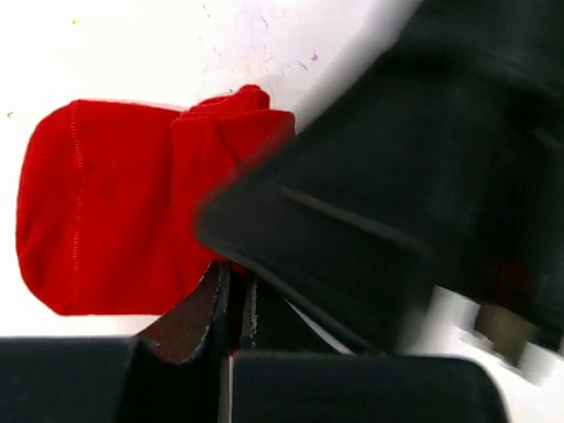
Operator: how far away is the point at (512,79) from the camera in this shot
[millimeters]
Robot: 70 millimeters
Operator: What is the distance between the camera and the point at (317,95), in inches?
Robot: 7.4 inches
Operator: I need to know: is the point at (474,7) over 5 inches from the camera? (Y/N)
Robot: N
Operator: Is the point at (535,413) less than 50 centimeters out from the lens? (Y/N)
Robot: Y
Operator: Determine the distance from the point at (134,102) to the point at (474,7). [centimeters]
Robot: 13.1 centimeters
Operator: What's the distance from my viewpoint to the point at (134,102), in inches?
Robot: 6.6 inches
